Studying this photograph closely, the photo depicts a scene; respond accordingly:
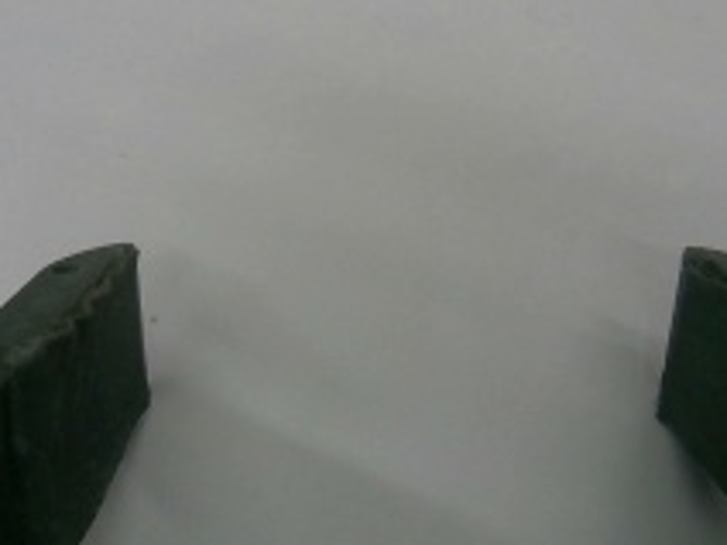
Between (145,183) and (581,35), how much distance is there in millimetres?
85

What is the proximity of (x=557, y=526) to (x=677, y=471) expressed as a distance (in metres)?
0.02

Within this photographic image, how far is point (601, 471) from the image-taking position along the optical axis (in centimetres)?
10.6

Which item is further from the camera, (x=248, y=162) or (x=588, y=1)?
(x=588, y=1)

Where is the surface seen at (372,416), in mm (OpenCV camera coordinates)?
(1, 20, 107)

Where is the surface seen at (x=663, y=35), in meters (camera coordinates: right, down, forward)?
(0.057, -0.045, 0.142)

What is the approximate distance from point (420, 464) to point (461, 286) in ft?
0.09

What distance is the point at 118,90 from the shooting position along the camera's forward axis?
0.13m

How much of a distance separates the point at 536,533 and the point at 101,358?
0.06m

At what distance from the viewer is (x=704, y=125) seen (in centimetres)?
13.3

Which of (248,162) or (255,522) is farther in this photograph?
(248,162)

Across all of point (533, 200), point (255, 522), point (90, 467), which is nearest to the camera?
point (90, 467)

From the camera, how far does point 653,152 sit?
0.13m

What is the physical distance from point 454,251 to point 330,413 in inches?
1.28

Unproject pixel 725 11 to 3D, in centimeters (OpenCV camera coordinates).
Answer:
(7.0, -5.1, 14.5)

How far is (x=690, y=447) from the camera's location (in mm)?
96

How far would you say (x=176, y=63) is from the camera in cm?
13.2

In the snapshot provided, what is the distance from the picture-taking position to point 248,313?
11.3 centimetres

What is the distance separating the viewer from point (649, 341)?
0.12m

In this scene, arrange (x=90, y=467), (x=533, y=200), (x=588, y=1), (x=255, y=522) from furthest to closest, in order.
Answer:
1. (x=588, y=1)
2. (x=533, y=200)
3. (x=255, y=522)
4. (x=90, y=467)

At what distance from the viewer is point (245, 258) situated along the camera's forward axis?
11.7 cm

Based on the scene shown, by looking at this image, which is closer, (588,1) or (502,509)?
(502,509)

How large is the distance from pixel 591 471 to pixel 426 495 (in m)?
0.02
